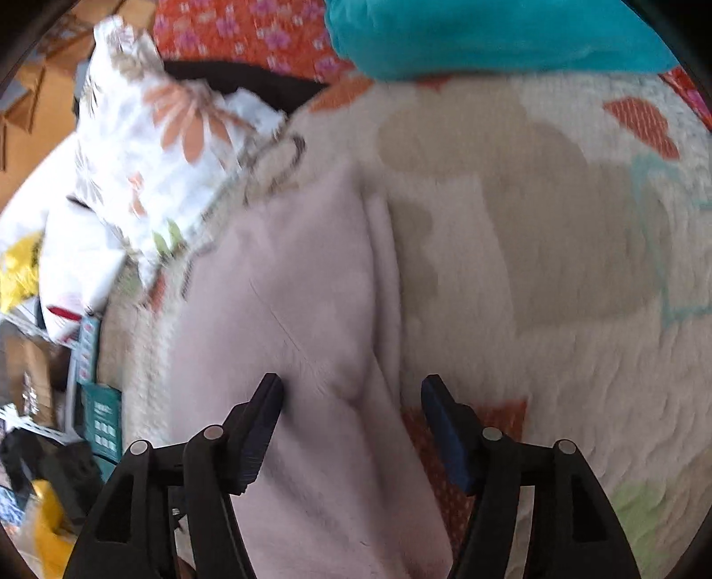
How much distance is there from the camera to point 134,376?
0.427m

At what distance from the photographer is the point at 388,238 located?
0.480 feet

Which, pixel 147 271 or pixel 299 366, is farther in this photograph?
pixel 147 271

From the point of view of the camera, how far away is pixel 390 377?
125 millimetres

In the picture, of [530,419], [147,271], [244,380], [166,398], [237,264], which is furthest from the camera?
[147,271]

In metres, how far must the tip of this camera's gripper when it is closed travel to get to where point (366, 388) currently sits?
0.009

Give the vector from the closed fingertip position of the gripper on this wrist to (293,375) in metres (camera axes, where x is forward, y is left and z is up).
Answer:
(0.001, 0.030, 0.003)

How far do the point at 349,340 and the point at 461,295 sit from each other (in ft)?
0.185

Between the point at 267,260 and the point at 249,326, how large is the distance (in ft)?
0.142

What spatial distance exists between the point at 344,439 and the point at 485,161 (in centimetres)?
16.2

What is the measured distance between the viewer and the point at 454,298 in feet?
0.403

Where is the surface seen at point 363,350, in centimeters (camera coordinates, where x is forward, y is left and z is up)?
(12.4, -0.6, -2.0)

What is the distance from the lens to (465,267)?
12.3cm

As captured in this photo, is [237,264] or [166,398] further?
[166,398]

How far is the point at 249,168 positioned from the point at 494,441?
1.186 feet

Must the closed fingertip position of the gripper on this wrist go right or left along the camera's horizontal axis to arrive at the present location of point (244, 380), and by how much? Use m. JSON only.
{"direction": "left", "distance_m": 0.063}

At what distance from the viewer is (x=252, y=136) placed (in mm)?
296

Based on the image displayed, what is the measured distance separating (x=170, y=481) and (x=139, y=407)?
46.8cm

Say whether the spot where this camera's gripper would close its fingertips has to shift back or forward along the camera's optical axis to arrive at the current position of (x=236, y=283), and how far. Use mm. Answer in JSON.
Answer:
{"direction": "forward", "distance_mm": 52}

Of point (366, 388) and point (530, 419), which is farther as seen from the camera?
point (366, 388)

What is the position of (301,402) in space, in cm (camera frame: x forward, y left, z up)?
(12.4, 2.4, -4.6)

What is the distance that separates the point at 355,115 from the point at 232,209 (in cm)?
18.1

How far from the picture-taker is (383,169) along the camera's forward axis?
0.167 meters

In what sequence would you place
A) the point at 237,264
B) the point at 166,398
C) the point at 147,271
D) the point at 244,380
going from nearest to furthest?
the point at 244,380 < the point at 237,264 < the point at 166,398 < the point at 147,271

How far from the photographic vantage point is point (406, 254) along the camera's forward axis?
5.68 inches

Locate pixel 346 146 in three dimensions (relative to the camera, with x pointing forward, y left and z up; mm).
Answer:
(195, 4, 130)

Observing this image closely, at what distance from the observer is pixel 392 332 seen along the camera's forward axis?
0.432 ft
